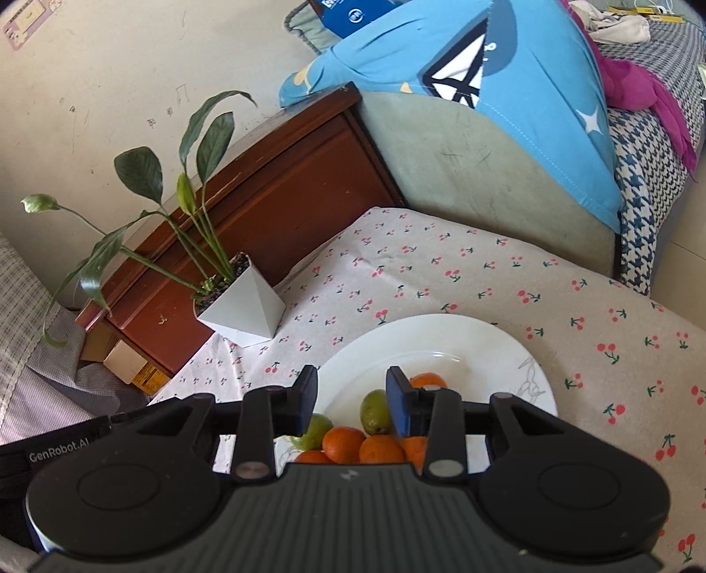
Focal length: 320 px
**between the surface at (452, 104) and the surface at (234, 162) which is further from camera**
surface at (234, 162)

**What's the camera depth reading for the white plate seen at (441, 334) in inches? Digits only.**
9.3

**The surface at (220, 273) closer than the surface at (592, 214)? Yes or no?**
no

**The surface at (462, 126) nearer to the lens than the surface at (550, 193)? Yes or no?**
no

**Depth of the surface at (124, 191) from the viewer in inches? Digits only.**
24.8

